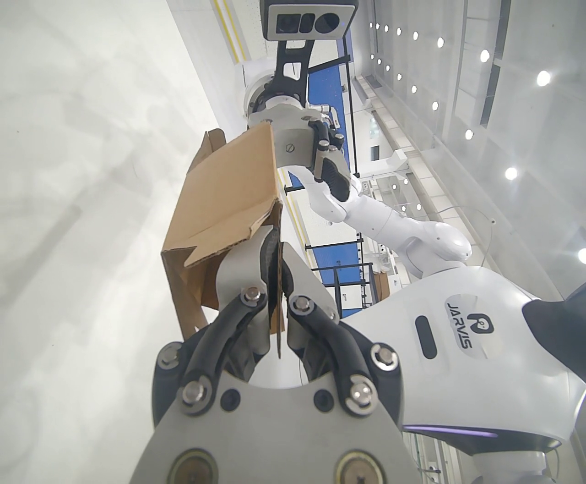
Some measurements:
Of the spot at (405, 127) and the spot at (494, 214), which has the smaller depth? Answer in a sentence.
Depth-wise, of the spot at (405, 127) and the spot at (494, 214), the nearer is the spot at (494, 214).
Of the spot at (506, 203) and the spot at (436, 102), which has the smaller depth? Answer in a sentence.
Depth-wise, of the spot at (506, 203) and the spot at (436, 102), the nearer is the spot at (506, 203).
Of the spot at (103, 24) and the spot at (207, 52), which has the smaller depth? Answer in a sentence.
Depth-wise, of the spot at (103, 24) and the spot at (207, 52), the nearer is the spot at (103, 24).
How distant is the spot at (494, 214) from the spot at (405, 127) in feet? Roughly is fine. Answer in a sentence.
A straight line from the spot at (405, 127) to the spot at (494, 214) would be 10 feet long.
